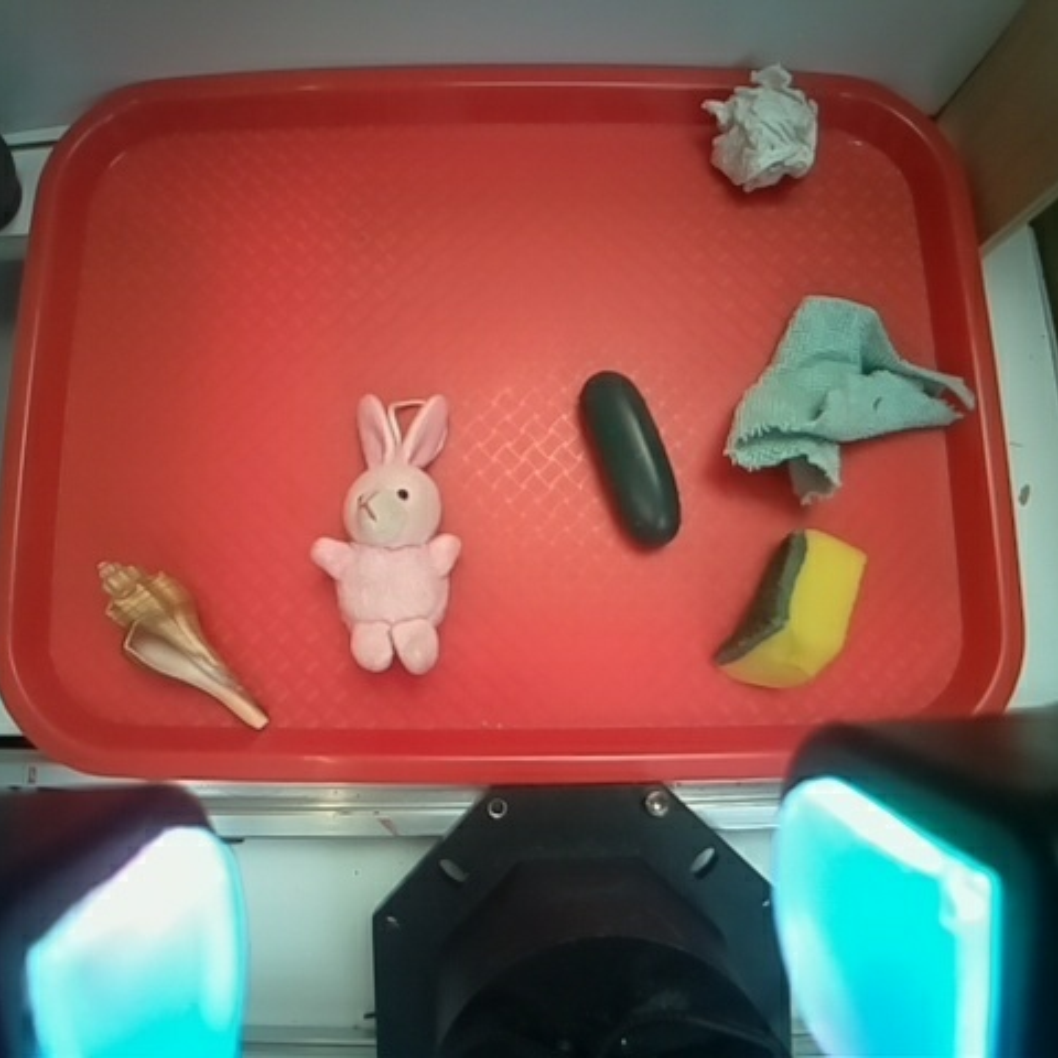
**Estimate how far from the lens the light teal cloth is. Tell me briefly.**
Roughly 26.6 cm from the viewpoint.

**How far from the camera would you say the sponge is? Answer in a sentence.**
It's 25.7 cm away.

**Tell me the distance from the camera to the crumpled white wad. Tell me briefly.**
Somewhere near 29.1 cm.

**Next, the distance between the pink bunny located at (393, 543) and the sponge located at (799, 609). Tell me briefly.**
Best guess: 14.6 cm.

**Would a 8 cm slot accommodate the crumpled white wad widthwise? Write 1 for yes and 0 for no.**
1

